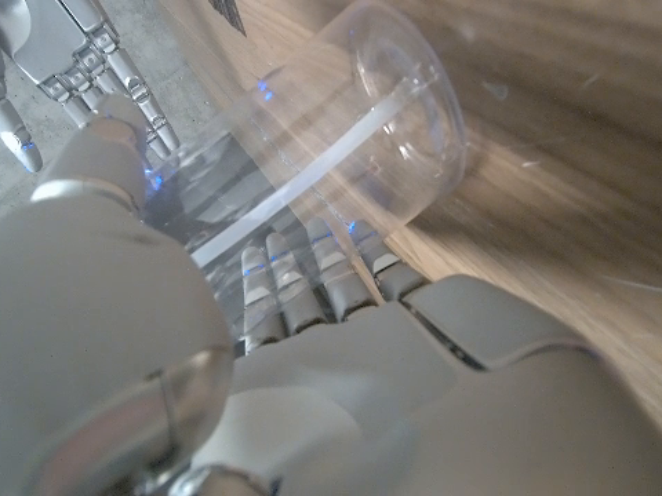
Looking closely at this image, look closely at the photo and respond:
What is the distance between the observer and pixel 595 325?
0.118m

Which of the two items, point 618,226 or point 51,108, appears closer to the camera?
point 618,226

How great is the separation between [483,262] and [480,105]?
7.5cm

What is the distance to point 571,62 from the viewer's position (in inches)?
3.02

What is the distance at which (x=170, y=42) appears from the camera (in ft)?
2.393

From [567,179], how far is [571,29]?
36 mm

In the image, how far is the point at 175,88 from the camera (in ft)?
2.591

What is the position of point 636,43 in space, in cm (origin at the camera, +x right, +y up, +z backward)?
(5.8, 3.6, -6.6)

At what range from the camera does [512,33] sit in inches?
3.30

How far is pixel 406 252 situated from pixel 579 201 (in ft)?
0.454

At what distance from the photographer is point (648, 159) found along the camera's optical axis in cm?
7.5

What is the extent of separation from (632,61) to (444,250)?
117 mm

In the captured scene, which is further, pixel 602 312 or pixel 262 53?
pixel 262 53

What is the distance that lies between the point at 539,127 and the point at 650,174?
0.084ft

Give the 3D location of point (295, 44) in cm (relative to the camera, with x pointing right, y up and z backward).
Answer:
(-2.2, 11.3, -18.8)

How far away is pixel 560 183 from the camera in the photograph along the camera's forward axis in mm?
97

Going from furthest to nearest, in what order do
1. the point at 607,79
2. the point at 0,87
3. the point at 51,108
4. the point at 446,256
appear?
the point at 51,108
the point at 0,87
the point at 446,256
the point at 607,79

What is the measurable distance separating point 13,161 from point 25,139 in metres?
0.647

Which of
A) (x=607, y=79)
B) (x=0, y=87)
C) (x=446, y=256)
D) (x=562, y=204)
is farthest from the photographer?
(x=0, y=87)

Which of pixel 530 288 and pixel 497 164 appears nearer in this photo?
pixel 497 164

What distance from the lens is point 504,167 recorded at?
11.0 centimetres

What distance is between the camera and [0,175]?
0.683 meters

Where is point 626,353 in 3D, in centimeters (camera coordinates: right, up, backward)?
(9.9, -3.3, -11.3)
